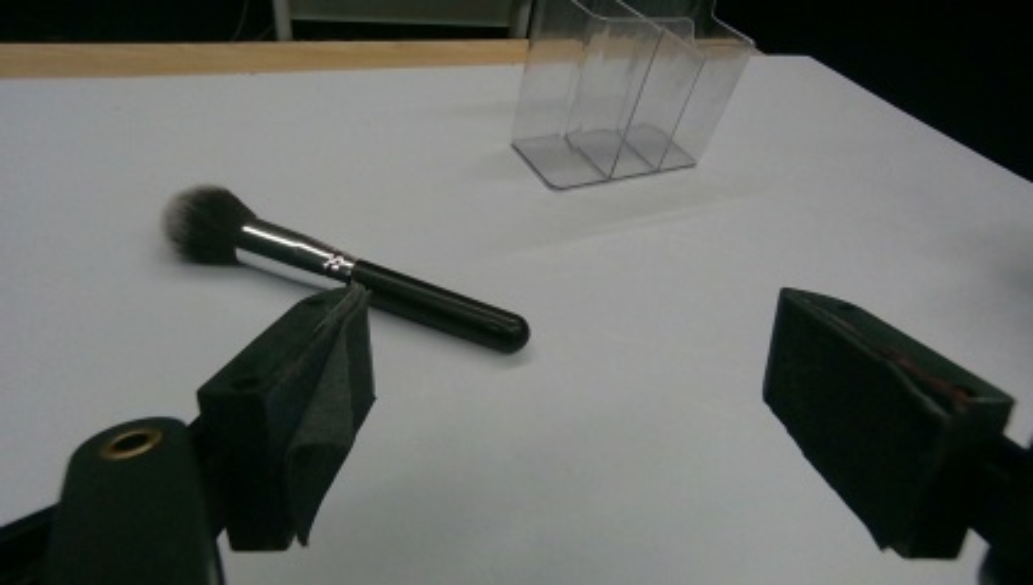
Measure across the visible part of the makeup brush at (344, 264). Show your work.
Real size ≈ 15.2 cm
Opposite edges: (167, 212), (517, 315)
Size in the image = √((517 - 167)² + (315 - 212)²) = 365 px
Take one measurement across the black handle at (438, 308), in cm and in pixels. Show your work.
Real size ≈ 7.8 cm
Opposite edges: (352, 277), (526, 340)
Size in the image = √((526 - 352)² + (340 - 277)²) = 185 px
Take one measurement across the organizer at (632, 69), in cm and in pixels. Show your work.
Real size ≈ 13.3 cm
Opposite edges: (520, 95), (729, 95)
Size in the image = 729 - 520 = 209 px
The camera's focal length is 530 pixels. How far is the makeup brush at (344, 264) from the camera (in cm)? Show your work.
Depth = focal length · real size / size in the image = 530 · 15.2 / 365 = 22.1 cm
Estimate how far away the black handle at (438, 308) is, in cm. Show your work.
Depth = focal length · real size / size in the image = 530 · 7.8 / 185 = 22.3 cm
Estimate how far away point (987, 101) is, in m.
0.61
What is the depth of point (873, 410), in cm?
7.4
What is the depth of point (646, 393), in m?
0.23
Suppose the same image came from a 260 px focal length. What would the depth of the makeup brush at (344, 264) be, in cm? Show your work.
Depth = focal length · real size / size in the image = 260 · 15.2 / 365 = 10.8 cm
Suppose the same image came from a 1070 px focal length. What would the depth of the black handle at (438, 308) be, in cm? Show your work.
Depth = focal length · real size / size in the image = 1070 · 7.8 / 185 = 45.1 cm
